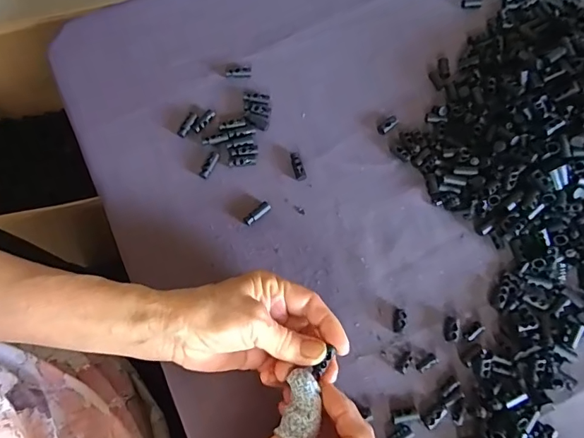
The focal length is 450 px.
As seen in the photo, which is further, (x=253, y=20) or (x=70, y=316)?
(x=253, y=20)

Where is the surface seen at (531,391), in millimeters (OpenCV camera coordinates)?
(167, 121, 341)

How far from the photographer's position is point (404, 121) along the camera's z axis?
419 mm

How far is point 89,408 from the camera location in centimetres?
33.6

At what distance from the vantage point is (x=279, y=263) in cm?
37.2

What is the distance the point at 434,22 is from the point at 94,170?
1.179 ft

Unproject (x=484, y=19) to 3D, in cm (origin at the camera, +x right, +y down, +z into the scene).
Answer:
(19.0, -20.0, 46.5)

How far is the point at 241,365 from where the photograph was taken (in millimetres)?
329

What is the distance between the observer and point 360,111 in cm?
42.5

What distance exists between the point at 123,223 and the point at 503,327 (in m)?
0.306

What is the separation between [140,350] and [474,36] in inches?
16.37

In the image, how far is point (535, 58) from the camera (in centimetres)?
40.5

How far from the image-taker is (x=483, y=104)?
410mm

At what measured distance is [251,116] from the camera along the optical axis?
16.11 inches

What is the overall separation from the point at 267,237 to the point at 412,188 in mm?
131

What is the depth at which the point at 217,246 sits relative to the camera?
370 millimetres

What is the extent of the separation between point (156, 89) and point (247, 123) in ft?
0.310

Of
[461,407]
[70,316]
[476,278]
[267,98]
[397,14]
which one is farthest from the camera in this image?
[397,14]

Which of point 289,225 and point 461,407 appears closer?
point 461,407

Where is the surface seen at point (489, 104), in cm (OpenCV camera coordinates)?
(17.0, -10.0, 40.8)

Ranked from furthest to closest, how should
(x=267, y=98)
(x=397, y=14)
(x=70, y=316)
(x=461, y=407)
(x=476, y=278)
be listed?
(x=397, y=14)
(x=267, y=98)
(x=476, y=278)
(x=461, y=407)
(x=70, y=316)

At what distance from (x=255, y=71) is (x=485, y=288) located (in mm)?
278

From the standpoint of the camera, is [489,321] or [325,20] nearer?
[489,321]
